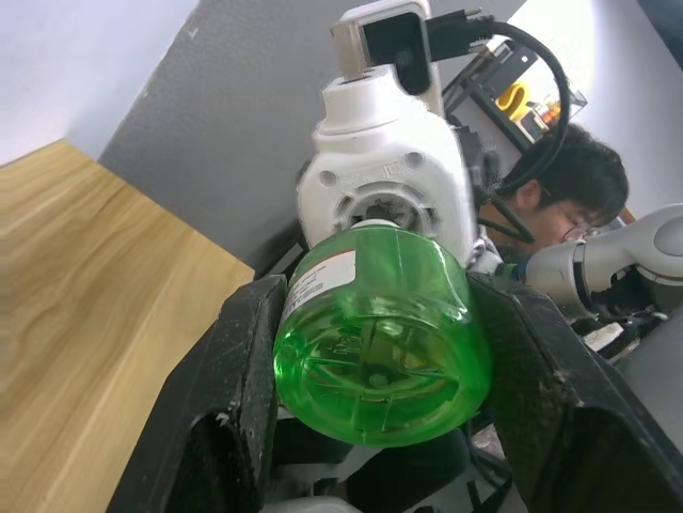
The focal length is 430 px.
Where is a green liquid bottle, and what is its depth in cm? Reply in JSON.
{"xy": [382, 360], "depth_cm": 8.0}
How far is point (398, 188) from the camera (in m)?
0.15
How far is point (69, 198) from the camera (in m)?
0.46
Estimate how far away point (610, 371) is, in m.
0.06
